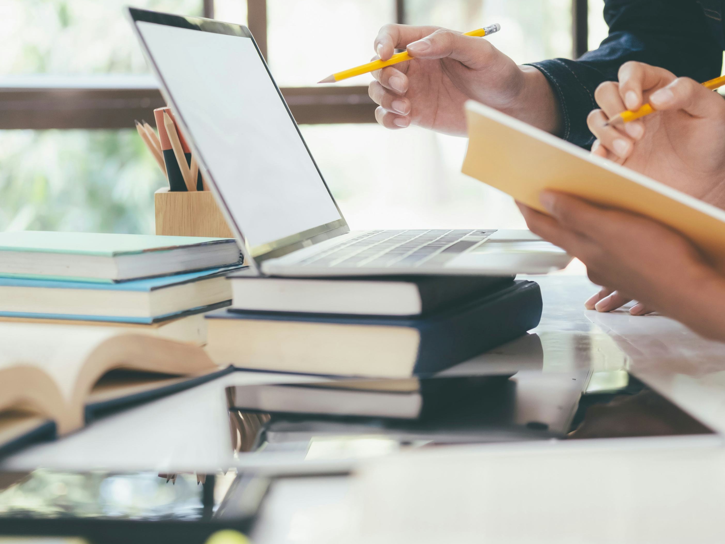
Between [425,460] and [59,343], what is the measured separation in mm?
222

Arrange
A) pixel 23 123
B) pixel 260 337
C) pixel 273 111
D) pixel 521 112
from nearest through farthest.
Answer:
pixel 260 337 < pixel 273 111 < pixel 521 112 < pixel 23 123

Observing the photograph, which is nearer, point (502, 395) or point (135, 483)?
point (135, 483)

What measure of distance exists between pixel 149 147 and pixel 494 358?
538 mm

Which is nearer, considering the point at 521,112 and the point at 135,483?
the point at 135,483

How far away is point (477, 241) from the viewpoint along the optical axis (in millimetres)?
613

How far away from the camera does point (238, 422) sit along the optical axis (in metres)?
0.39

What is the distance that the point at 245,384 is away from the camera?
46 cm

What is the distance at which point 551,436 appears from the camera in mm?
357

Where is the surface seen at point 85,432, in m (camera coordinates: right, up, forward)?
(-0.15, -0.09, 0.39)

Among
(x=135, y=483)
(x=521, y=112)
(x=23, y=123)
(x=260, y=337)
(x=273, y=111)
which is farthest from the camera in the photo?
(x=23, y=123)

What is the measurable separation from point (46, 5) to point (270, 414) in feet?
9.14

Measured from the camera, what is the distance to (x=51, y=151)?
2797 mm

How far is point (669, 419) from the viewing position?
366 mm

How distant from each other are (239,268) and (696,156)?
489 millimetres

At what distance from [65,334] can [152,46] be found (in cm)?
21

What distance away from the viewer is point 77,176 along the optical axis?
112 inches

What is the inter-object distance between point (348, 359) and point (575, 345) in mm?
211

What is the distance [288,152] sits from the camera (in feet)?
2.12

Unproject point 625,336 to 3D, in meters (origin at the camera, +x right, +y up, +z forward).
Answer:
(0.23, -0.06, 0.61)

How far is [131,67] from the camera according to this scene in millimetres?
2716

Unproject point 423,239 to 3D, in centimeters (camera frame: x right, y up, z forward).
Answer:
(6, 3, 65)

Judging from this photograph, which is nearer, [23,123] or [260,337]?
[260,337]
